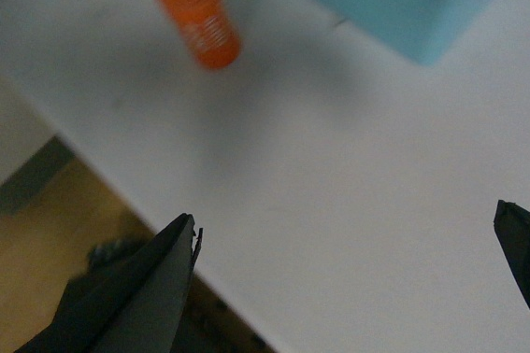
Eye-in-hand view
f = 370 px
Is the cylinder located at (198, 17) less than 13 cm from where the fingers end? Nope
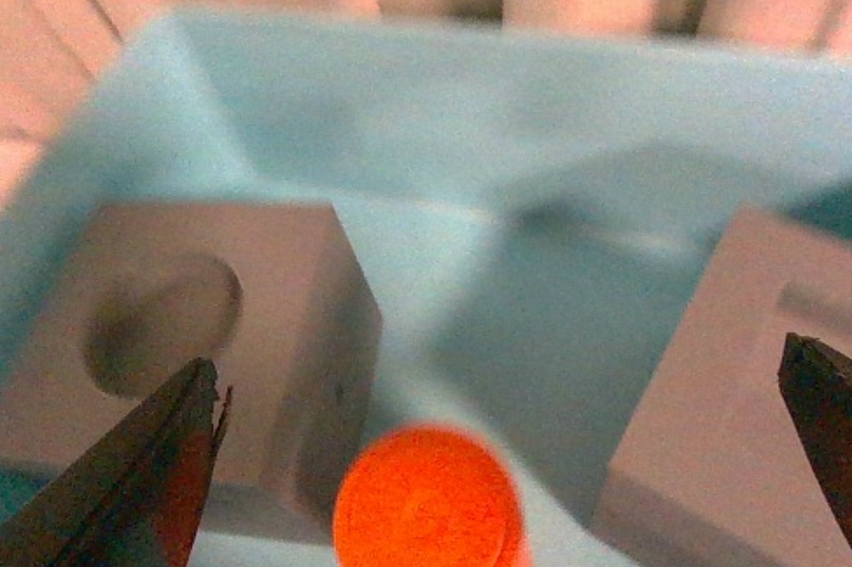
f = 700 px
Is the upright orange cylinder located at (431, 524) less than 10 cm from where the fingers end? Yep
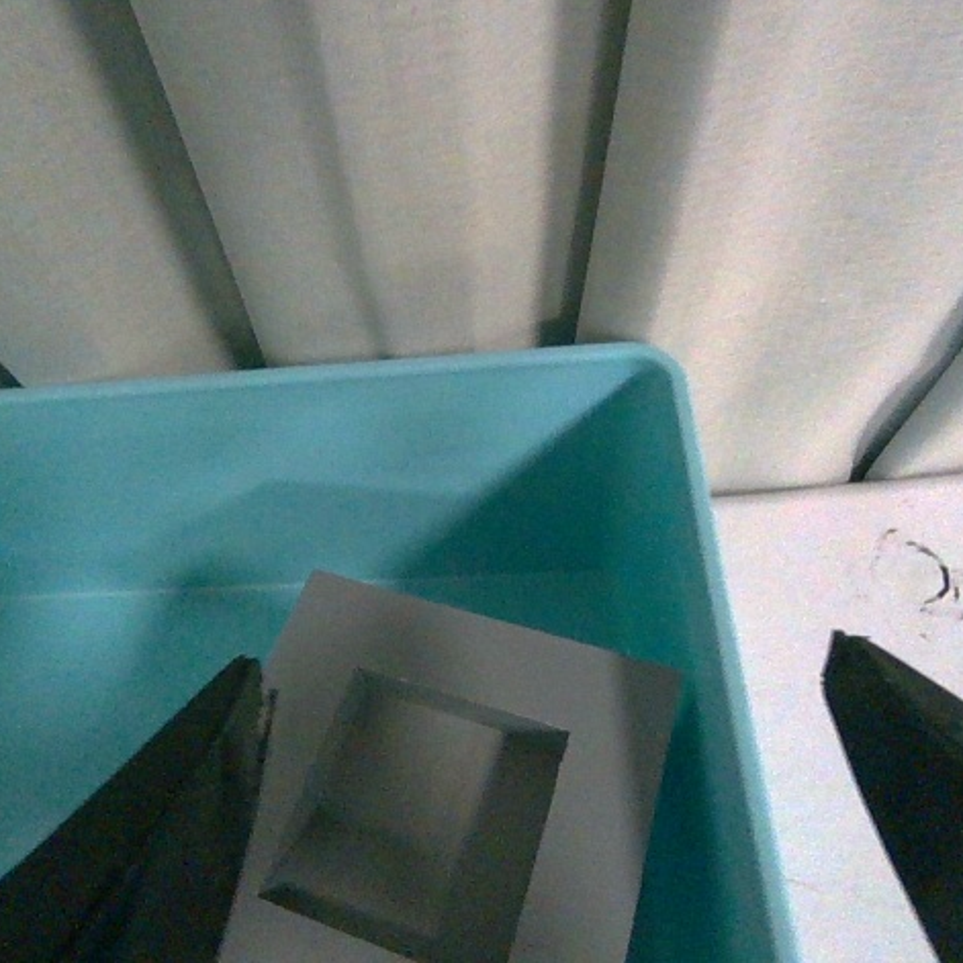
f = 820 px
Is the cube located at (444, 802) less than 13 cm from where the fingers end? Yep
